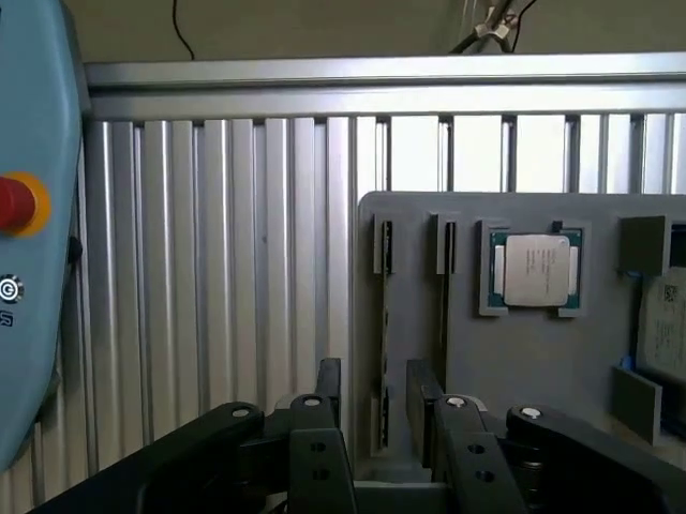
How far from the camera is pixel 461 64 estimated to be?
0.870 feet

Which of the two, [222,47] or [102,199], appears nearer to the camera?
[102,199]

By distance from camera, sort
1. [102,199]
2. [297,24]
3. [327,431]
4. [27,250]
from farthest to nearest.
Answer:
[297,24], [102,199], [27,250], [327,431]

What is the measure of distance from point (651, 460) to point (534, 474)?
0.024 meters

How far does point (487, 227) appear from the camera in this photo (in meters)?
0.254

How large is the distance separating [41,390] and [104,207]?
0.395ft

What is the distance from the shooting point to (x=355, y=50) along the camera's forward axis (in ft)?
3.664

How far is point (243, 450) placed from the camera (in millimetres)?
94

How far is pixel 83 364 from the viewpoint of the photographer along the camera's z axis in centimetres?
28.9

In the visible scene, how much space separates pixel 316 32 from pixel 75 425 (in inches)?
43.72

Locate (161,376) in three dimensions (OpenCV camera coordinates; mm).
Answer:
(-124, 79, 287)

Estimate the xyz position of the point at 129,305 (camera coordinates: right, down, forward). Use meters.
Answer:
(-0.145, 0.030, 0.286)

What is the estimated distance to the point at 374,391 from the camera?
10.95 inches

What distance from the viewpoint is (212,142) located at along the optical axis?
27.8cm

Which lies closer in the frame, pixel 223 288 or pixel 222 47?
pixel 223 288

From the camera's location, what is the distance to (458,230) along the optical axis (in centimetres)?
26.3

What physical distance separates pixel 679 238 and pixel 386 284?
0.526 feet

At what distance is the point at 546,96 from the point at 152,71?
255 millimetres

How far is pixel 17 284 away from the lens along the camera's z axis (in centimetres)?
24.1

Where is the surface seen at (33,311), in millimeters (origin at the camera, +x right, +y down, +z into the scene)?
(-179, 29, 243)

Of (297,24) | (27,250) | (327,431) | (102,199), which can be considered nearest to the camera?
(327,431)

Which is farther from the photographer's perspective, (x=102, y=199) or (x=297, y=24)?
(x=297, y=24)

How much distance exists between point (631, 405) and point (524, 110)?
0.625 ft
